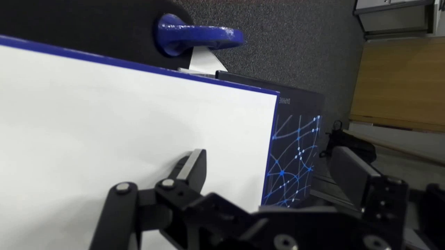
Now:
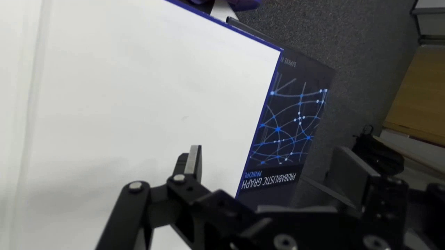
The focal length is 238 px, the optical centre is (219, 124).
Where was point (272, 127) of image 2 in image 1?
[277, 173]
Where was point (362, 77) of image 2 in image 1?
[324, 77]
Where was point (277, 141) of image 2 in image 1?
[283, 185]
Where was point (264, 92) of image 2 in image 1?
[266, 142]
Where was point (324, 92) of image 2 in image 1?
[318, 119]
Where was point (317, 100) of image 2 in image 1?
[312, 130]
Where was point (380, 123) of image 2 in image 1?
[346, 116]
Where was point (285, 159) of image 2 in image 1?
[292, 200]
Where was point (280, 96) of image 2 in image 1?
[280, 137]
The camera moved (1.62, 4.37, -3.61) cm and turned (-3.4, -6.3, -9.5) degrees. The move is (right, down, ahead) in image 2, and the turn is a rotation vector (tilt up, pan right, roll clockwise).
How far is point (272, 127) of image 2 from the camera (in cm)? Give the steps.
Same point in image 1: (277, 173)
Lens distortion: small
With the camera's turn undone = (277, 173) rotated by (3.4, 6.3, 9.5) degrees = (297, 171)
Shift in y = 171 - 127 = 44 px
Pixels from centre = 171 - 124 = 47 px
Depth = (focal length * move down - pixels from centre * move ahead) / shift = (238 * 4.37 - 47 * (-3.61)) / 44 = (1040.06 - (-169.67)) / 44 = 1209.73 / 44 = 27.5 cm
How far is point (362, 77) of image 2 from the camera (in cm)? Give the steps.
Same point in image 1: (324, 77)
Lens distortion: small
With the camera's turn undone = (324, 77) rotated by (3.4, 6.3, 9.5) degrees = (367, 81)
Shift in x = 367 - 362 = 5 px, too small to triangulate
Depth ~ 229.2 cm
